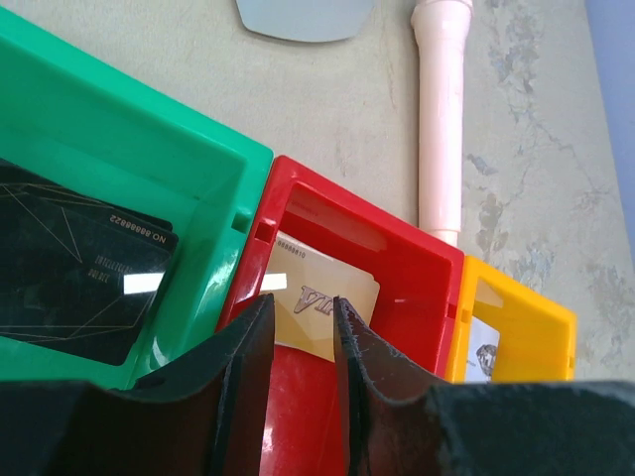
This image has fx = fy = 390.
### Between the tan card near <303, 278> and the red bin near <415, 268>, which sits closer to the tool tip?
tan card

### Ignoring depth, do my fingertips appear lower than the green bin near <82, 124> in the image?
yes

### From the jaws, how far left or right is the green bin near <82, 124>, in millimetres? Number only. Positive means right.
-91

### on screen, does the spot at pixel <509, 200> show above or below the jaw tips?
above

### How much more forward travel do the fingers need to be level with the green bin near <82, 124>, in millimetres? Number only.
62

